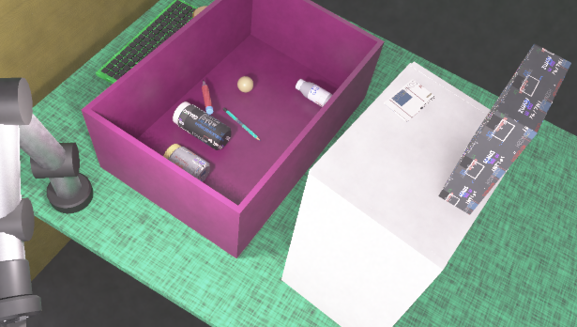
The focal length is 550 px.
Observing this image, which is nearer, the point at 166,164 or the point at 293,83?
the point at 166,164

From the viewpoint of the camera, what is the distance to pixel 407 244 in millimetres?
807

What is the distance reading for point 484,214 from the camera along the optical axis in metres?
1.38

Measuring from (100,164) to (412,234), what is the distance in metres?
0.82

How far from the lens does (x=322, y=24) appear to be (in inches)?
56.45

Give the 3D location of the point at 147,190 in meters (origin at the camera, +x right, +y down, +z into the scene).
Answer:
(-0.317, 0.061, 1.269)

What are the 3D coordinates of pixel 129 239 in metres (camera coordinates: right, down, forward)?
(-0.354, 0.169, 1.252)

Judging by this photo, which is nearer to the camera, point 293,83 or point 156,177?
point 156,177

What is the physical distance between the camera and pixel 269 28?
156.4 cm

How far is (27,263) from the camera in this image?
3.051 ft

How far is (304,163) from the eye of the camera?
1329 mm

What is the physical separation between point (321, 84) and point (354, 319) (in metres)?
0.70

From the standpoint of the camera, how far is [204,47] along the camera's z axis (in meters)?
1.44

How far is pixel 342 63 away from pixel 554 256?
0.73 meters

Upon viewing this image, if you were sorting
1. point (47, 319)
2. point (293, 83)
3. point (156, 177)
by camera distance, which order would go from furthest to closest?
point (47, 319)
point (293, 83)
point (156, 177)

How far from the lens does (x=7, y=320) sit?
2.903 ft

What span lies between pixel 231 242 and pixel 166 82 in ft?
1.44
